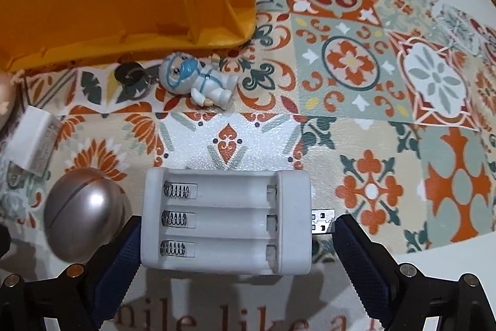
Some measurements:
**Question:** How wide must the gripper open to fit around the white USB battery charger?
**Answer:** about 4.6 centimetres

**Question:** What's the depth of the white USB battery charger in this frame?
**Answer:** about 10.7 centimetres

